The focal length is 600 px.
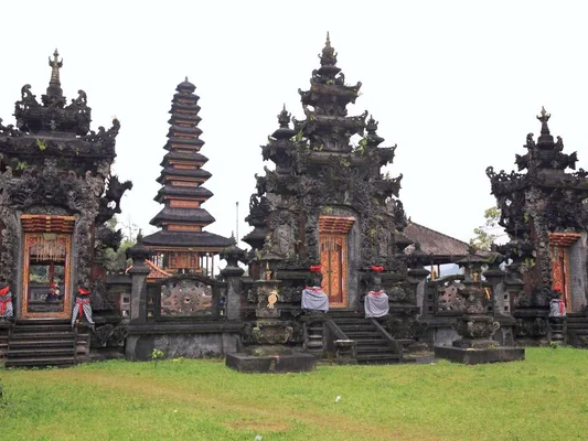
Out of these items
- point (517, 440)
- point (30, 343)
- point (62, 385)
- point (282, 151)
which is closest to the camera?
point (517, 440)

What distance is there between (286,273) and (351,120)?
21.4 feet

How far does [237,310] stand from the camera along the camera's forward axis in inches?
764

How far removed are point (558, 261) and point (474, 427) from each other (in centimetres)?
1796

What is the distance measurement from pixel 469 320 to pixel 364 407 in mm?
7835

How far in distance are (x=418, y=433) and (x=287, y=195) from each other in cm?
1332

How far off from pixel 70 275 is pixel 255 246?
6321mm

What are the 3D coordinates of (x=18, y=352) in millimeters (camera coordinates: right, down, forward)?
(-7490, 3580, 16329)

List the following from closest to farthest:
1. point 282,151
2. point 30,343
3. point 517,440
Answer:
point 517,440 → point 30,343 → point 282,151

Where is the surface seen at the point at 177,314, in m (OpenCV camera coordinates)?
(-3.67, 2.96, 18.92)

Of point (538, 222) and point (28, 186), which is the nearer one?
point (28, 186)

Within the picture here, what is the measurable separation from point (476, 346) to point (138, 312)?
33.0ft

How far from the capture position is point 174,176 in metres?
41.1

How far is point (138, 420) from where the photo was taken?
9379 mm

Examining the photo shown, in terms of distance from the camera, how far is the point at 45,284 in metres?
33.8

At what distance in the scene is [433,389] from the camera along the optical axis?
12540mm

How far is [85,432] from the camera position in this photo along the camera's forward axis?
8.56 metres

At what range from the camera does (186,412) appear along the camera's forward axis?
9.99 metres

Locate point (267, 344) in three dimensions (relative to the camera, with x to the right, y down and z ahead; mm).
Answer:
(-695, 3253, 15815)

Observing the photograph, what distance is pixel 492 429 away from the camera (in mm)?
8946

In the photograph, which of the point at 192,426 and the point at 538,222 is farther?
the point at 538,222

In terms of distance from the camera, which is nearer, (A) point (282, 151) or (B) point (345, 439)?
(B) point (345, 439)

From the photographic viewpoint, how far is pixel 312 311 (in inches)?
761
